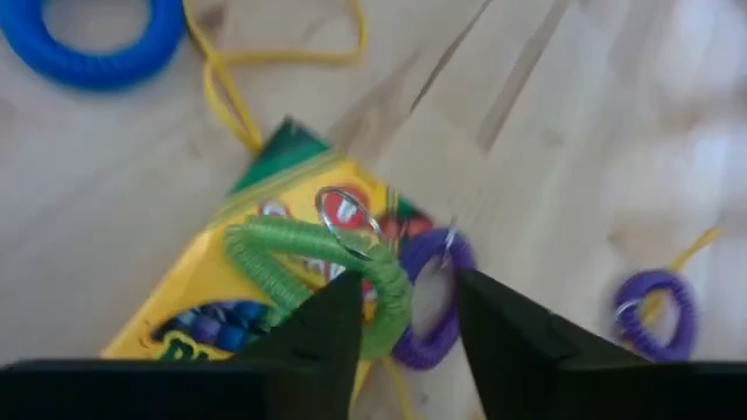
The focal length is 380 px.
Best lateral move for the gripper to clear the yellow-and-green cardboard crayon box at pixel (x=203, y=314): right.
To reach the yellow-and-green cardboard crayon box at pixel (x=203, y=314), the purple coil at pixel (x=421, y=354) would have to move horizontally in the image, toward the left.
